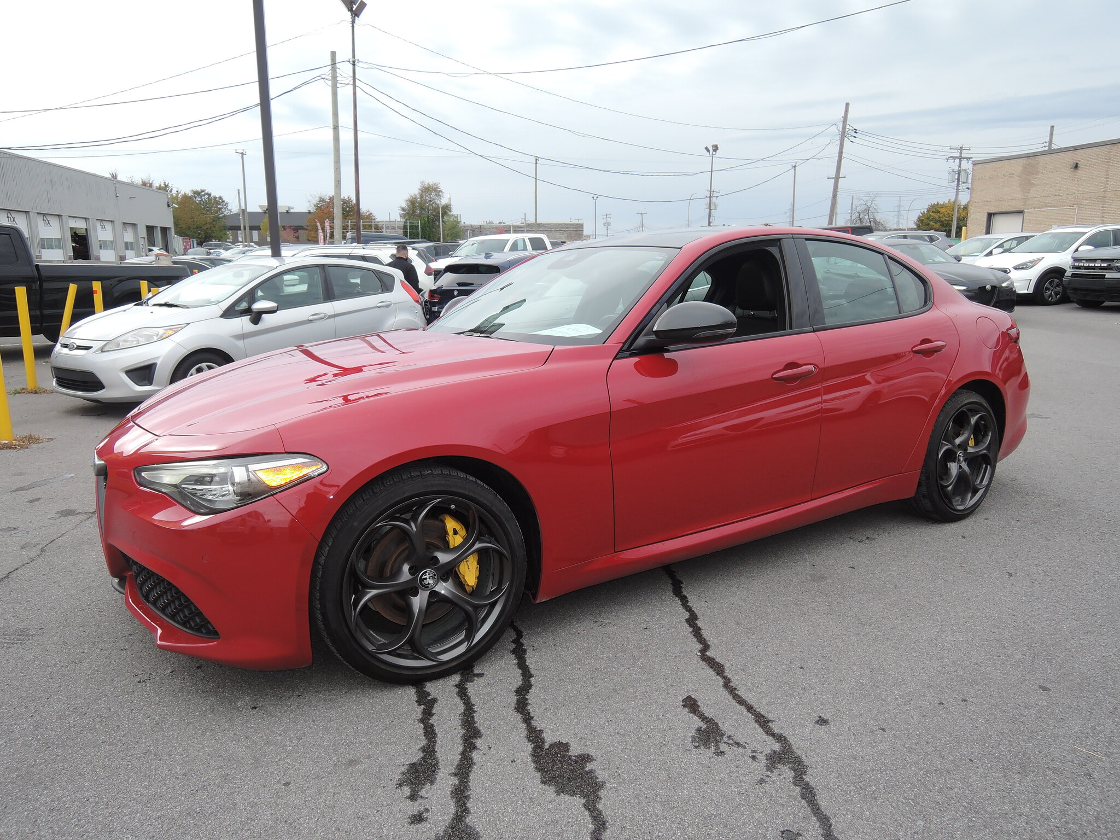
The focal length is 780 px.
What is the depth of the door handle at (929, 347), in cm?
348.6
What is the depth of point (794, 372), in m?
2.945
